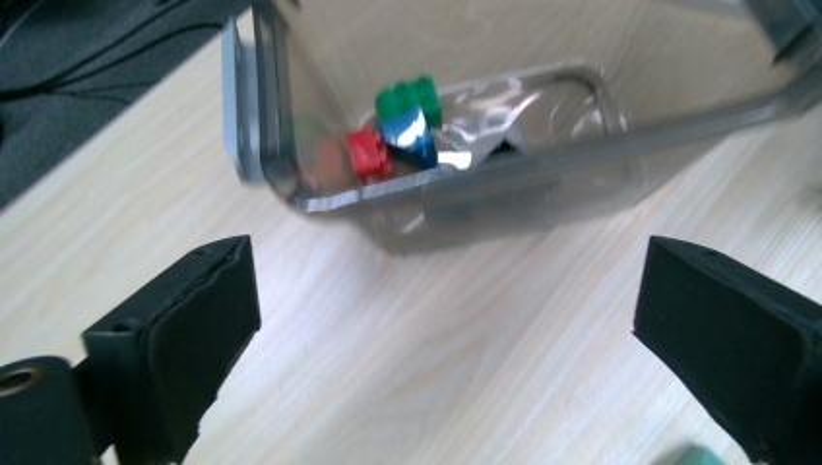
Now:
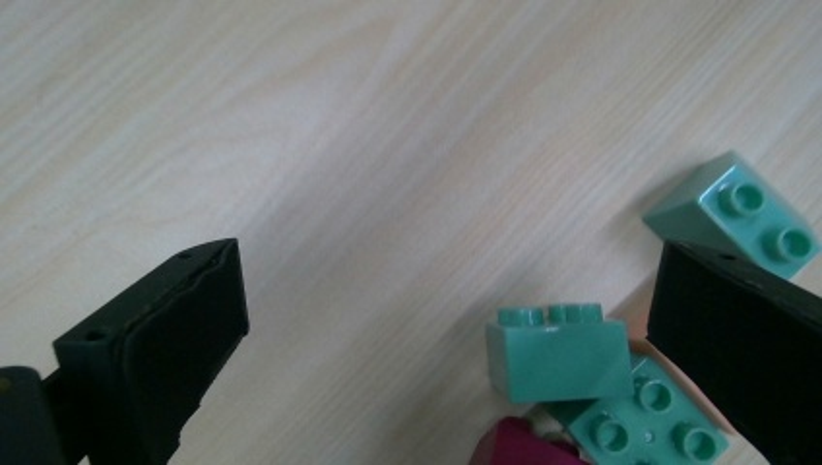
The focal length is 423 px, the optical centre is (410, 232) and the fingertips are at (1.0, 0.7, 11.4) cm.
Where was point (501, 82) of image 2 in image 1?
[554, 385]
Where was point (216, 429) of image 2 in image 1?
out of view
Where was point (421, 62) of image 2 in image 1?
[505, 369]
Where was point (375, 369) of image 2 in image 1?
out of view
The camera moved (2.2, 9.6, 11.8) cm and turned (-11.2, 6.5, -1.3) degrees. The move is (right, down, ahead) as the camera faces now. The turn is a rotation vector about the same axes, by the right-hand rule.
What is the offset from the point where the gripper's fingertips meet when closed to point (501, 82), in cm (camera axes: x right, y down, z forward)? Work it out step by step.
In image 1: (554, 385)
Lens distortion: small
Without the rotation = (554, 385) rotated by (11.2, -6.5, 1.3) degrees = (494, 296)
Parallax in y = 296 - 82 = 214 px
Pixels from centre = 296 - 232 = 64 px
Depth = (focal length * move down - pixels from centre * move ahead) / parallax = (423 * 9.6 - 64 * 11.8) / 214 = (4060.8 - 755.2) / 214 = 3305.6 / 214 = 15.4 cm
Right of the camera = (x - centre x) * depth / focal length = (501 - 410) * 15.4 / 423 = 3.3 cm
Down from the camera = (y - centre y) * depth / focal length = (82 - 232) * 15.4 / 423 = -5.5 cm
Offset = (right, down, depth) - fingertips = (3.3, -5.5, 15.4) - (1.0, 0.7, 11.4) = (2.3, -6.2, 4.0) cm
Would the fingertips close on that exact spot? no
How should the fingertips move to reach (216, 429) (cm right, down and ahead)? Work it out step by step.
In image 1: out of view, so can't triangulate
Estimated depth ≈ 13.7 cm
Right of the camera = (x - centre x) * depth / focal length = (216 - 410) * 13.7 / 423 = -6.3 cm
Down from the camera = (y - centre y) * depth / focal length = (429 - 232) * 13.7 / 423 = 6.4 cm
Offset = (right, down, depth) - fingertips = (-6.3, 6.4, 13.7) - (1.0, 0.7, 11.4) = (-7.3, 5.7, 2.3) cm
Would the fingertips close on that exact spot? no
